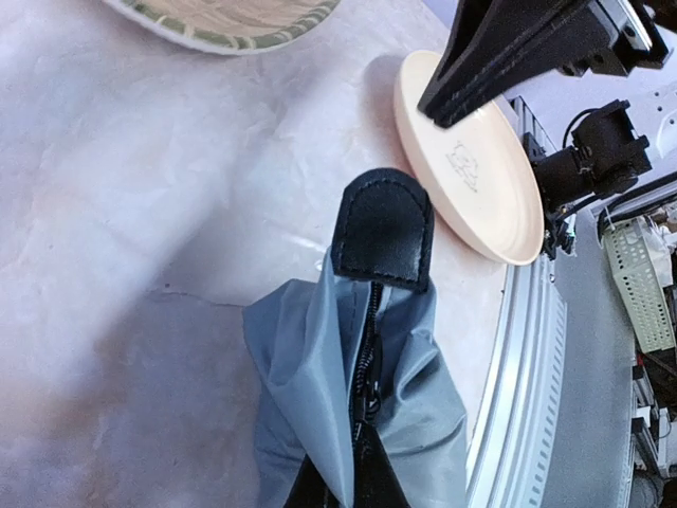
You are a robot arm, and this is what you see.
If I'm looking through this camera, how far away is the spot at pixel [167, 285]?
about 13.4 cm
Not the pixel distance, the real one: how far is the spot at pixel [405, 346] from the spot at pixel [167, 285]?
about 9.3 cm
Estimate the distance that separates the spot at pixel [462, 191] and the spot at pixel [223, 177].
about 19.7 cm
What is the range offset of the spot at pixel [223, 177] behind the spot at pixel [308, 394]?
about 9.3 cm
Work out how far the spot at pixel [509, 274] is from the camera's viewpoint.
about 30.3 cm
How much distance lies between the spot at pixel [509, 274] and the spot at pixel [496, 254], point to point?
about 7.4 cm
The spot at pixel [462, 191] is it farther from camera than the spot at pixel [405, 346]? (Y/N)
Y
Less than 50 cm from the camera: is that where the spot at pixel [496, 254] is? (Y/N)
Y
